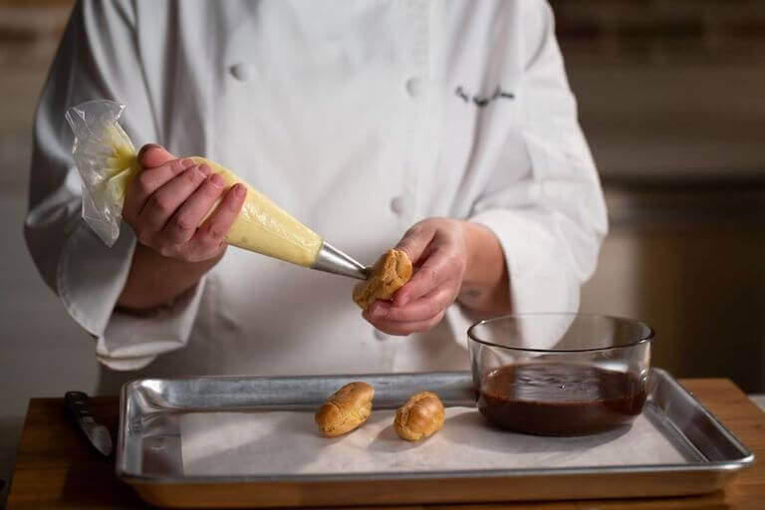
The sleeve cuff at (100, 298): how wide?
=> The sleeve cuff at (100, 298): about 0.13 m.
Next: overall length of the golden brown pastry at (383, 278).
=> It's 0.06 m long.
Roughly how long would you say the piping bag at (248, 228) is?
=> Roughly 0.24 m.
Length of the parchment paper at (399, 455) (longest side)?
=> I'd say 0.38 m.
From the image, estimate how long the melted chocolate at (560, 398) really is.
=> Maybe 0.13 m.
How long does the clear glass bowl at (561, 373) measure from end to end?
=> Best guess, 0.14 m.
